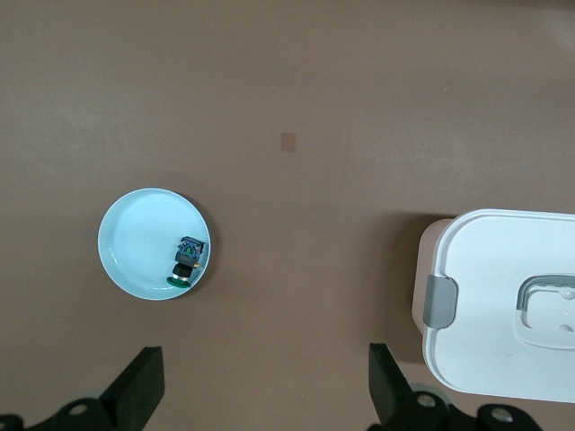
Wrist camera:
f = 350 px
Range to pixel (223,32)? 55.2 centimetres
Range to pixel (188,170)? 57.3 centimetres
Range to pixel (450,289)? 42.3 centimetres
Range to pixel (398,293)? 58.4 centimetres
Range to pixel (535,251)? 41.9 centimetres
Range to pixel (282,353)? 59.6 centimetres
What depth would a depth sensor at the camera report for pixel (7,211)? 58.4 centimetres
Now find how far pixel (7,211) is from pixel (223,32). 46.9 centimetres
